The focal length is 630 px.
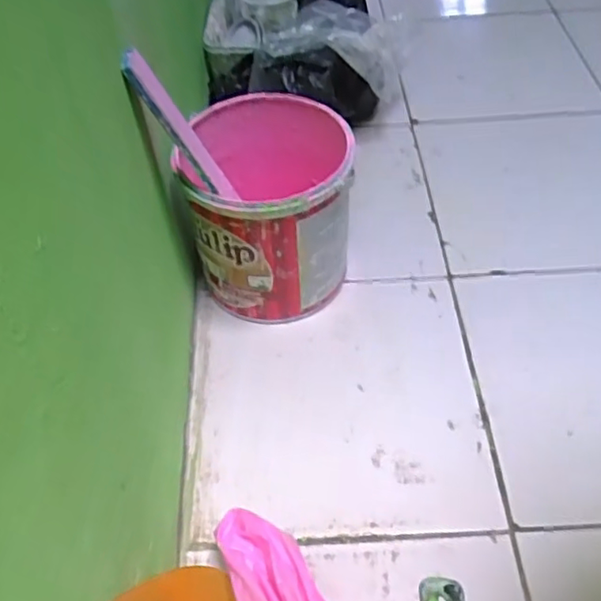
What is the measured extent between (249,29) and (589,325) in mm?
708

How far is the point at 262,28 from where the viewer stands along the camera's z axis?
3.339ft

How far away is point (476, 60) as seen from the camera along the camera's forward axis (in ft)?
3.485

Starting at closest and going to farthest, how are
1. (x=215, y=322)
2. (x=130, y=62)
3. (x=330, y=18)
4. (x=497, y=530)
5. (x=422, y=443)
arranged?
(x=130, y=62) → (x=497, y=530) → (x=422, y=443) → (x=215, y=322) → (x=330, y=18)

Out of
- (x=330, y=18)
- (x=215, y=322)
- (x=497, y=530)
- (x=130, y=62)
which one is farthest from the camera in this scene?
(x=330, y=18)

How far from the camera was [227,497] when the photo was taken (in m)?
0.610

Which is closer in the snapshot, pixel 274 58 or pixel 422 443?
pixel 422 443

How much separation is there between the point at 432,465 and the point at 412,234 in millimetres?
326

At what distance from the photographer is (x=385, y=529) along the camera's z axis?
58.4 centimetres

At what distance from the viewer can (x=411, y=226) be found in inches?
33.15

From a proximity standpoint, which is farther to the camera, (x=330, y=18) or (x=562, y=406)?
(x=330, y=18)

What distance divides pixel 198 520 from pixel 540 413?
36.7 cm

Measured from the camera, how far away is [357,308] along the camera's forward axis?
2.461 feet

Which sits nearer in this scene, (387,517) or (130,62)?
(130,62)

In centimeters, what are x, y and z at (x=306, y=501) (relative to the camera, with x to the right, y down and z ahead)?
(0.6, 19.4, 60.5)

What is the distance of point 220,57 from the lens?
1.009 metres

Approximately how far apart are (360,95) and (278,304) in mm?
367

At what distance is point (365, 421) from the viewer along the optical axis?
0.657 m

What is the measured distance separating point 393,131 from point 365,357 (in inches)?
16.87

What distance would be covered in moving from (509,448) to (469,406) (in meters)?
0.058

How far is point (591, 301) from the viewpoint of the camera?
0.752 metres

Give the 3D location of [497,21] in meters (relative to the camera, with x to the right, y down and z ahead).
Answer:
(0.367, -0.518, 1.168)

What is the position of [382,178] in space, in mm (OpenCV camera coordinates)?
(117, -175, 898)
